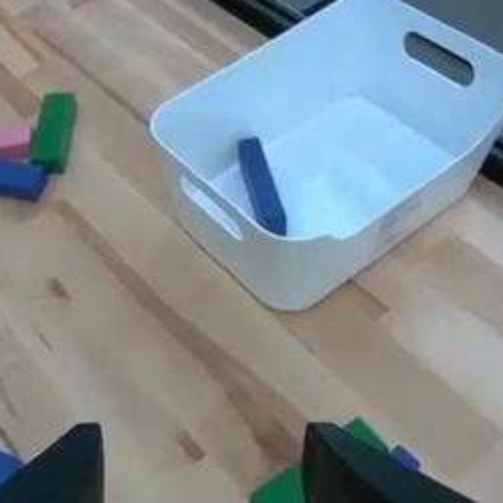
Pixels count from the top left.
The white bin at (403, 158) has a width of 21 cm.
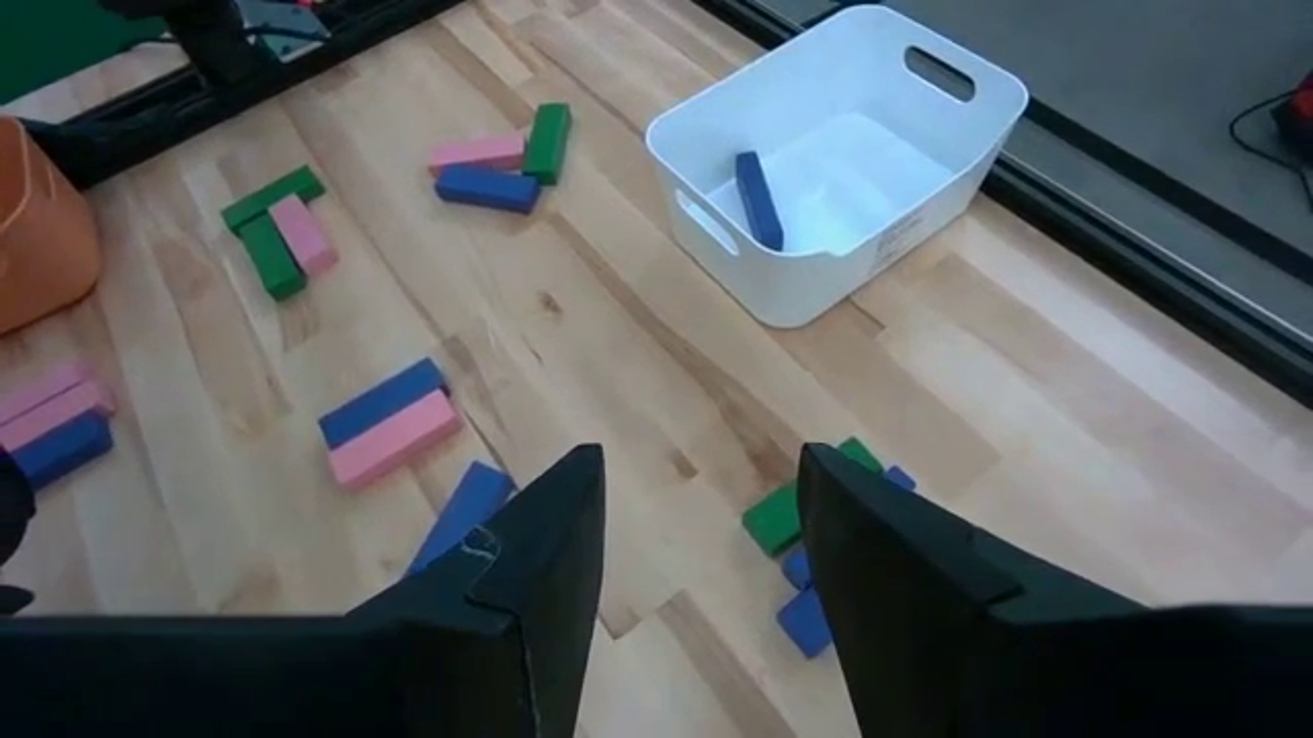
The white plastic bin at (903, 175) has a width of 21 cm.
